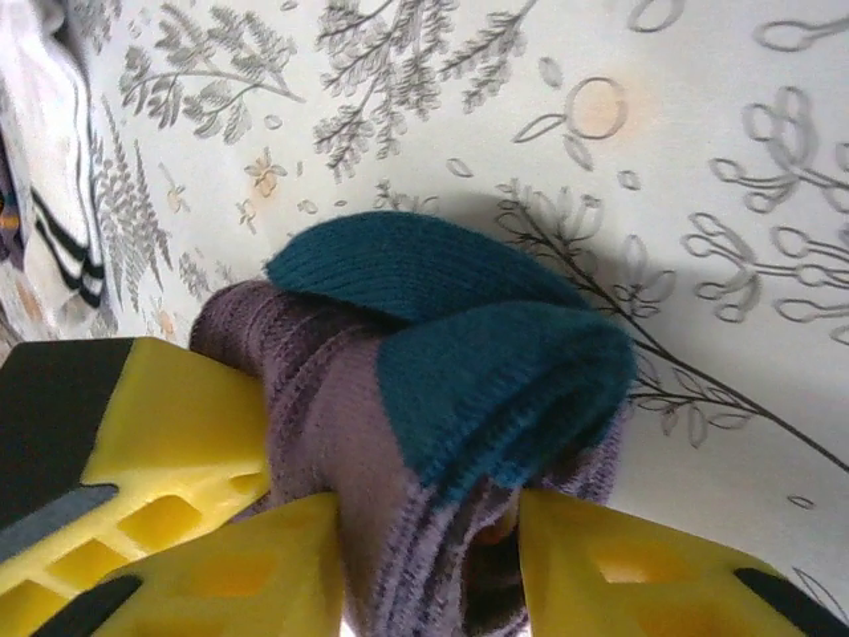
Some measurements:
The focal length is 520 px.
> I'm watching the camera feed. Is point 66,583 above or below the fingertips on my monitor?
In the picture, point 66,583 is below the fingertips.
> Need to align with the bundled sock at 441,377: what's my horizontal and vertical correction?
To line the gripper up with the bundled sock at 441,377, it should move 0.1 centimeters right and 3.3 centimeters up.
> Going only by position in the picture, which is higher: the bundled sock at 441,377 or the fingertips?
In the picture, the bundled sock at 441,377 appears higher than the fingertips.
